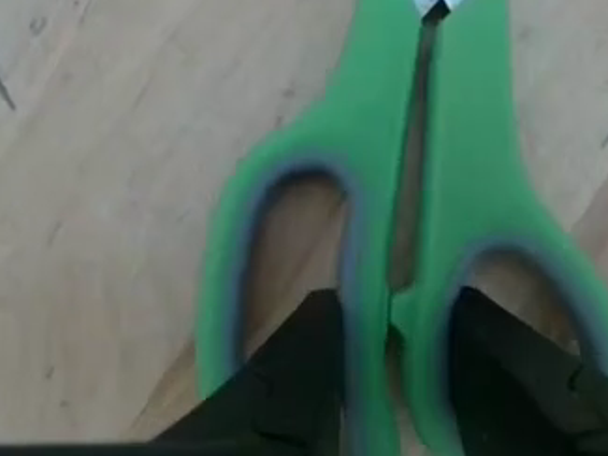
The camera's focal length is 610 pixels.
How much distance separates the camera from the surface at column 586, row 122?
0.090 m
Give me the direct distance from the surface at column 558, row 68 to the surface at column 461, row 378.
0.049 m
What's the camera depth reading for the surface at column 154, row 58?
0.089 m
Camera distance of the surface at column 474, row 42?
0.092 m
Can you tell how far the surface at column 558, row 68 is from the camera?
0.090 m
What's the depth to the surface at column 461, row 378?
0.090 m
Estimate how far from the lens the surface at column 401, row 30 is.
0.095 m
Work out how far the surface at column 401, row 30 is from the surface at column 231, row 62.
0.028 m
